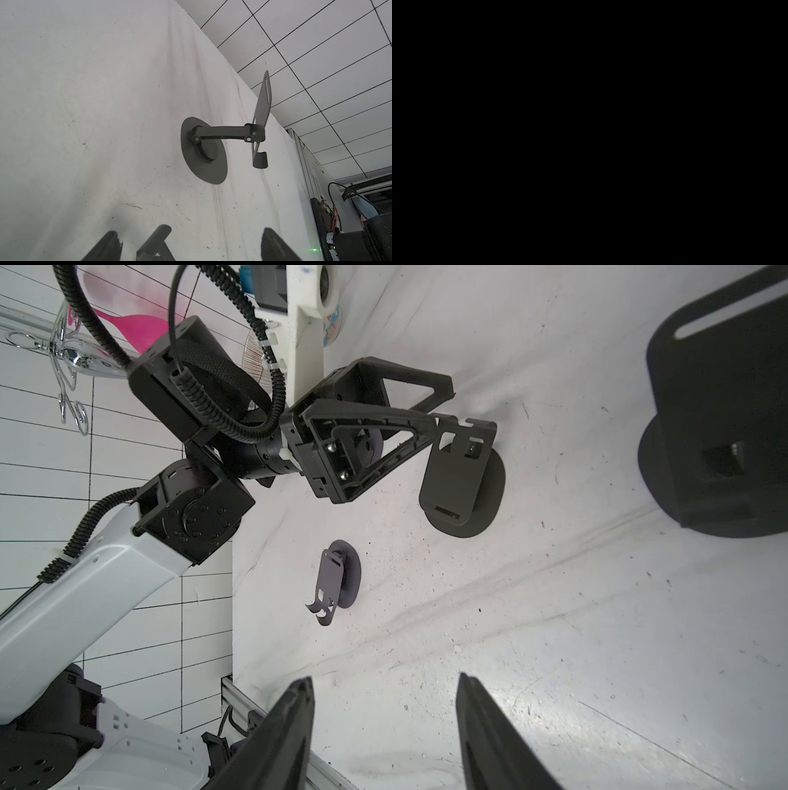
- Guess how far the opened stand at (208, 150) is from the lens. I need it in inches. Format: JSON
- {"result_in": 9.5}
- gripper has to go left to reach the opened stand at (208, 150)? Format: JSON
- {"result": false}
